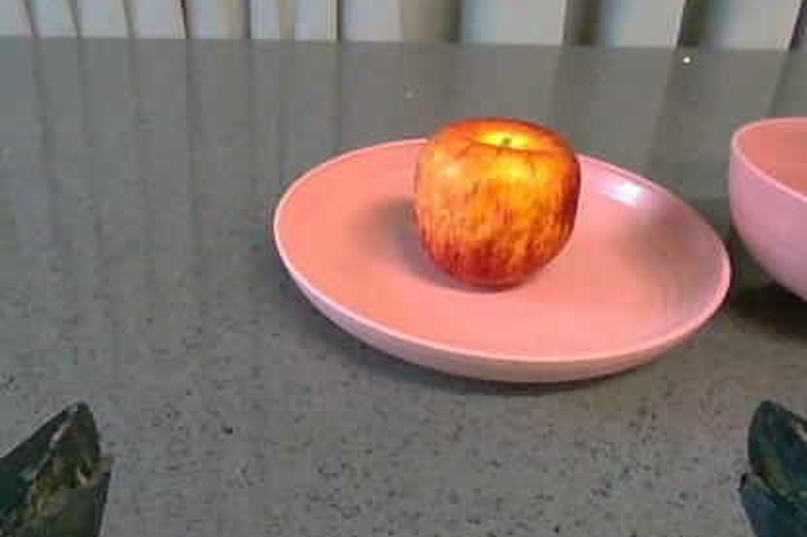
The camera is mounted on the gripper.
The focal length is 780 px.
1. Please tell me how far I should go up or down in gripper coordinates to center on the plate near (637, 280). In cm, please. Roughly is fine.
Move 11 cm down.
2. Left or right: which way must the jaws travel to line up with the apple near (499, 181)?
Confirmed: right.
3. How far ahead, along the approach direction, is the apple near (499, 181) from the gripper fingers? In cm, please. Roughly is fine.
Estimated 20 cm.
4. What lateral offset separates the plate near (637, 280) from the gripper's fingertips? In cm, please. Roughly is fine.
12 cm to the right, more or less.
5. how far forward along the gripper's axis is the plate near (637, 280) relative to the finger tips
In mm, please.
The plate near (637, 280) is 212 mm ahead.
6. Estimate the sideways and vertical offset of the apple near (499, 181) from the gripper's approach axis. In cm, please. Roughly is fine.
It's 5 cm to the right and 6 cm down in the gripper's frame.
